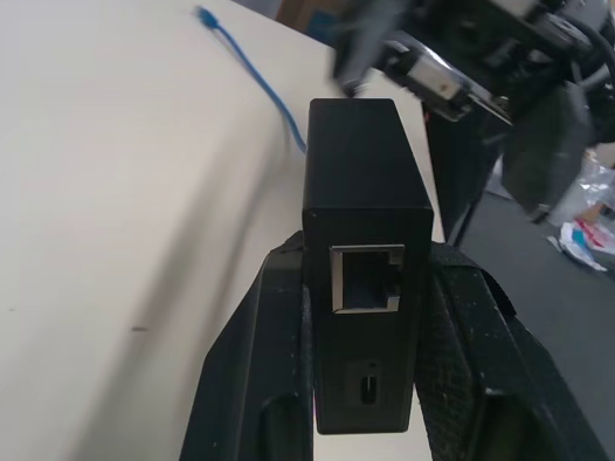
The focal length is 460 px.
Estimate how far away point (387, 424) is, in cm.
9.0
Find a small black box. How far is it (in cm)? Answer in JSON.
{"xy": [367, 207], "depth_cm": 7.3}
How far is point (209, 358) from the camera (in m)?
0.066
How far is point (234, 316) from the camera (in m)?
0.072
